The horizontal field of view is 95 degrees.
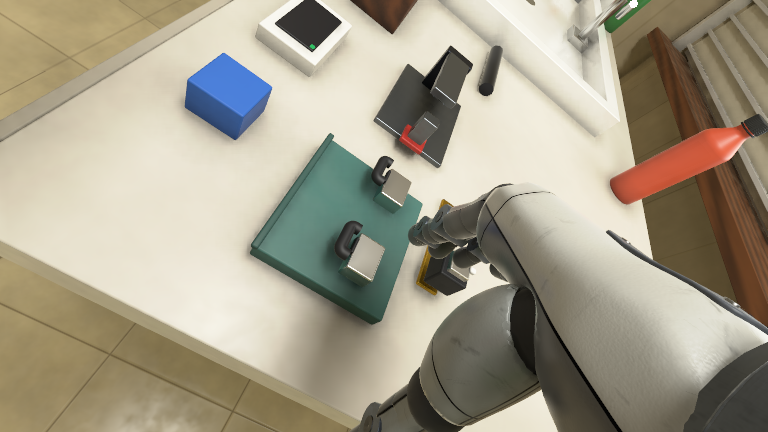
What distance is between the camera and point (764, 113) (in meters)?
1.30

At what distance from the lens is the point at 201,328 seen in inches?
9.58

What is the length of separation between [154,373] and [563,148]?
107.2 cm

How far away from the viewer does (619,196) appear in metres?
0.67

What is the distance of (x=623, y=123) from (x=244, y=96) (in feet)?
3.10

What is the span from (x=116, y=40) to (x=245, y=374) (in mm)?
1450

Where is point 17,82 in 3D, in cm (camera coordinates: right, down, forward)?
(-105.1, -38.3, 101.9)

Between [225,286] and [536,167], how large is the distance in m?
0.50

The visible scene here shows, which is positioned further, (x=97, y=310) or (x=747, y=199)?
(x=747, y=199)

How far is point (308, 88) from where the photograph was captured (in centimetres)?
39.4

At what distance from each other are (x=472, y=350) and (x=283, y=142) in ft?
0.98

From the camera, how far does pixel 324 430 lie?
102.9 centimetres

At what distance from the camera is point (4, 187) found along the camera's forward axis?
22.3 centimetres

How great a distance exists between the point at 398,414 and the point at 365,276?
161 millimetres

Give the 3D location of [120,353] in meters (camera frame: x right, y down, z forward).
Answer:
(-0.649, 0.339, 0.876)

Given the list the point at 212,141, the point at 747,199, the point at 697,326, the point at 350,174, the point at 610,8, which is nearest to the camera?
the point at 697,326

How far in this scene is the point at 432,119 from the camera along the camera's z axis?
38.8 centimetres

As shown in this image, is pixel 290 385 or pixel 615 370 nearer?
pixel 615 370

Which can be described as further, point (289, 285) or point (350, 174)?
point (350, 174)

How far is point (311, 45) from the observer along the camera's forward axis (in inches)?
15.31

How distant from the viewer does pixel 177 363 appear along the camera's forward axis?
92.4 cm

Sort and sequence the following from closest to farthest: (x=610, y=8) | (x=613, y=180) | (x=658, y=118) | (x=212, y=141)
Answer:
1. (x=212, y=141)
2. (x=613, y=180)
3. (x=610, y=8)
4. (x=658, y=118)

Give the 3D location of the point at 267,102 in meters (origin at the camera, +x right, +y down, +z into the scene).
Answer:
(-0.117, -0.114, 0.356)
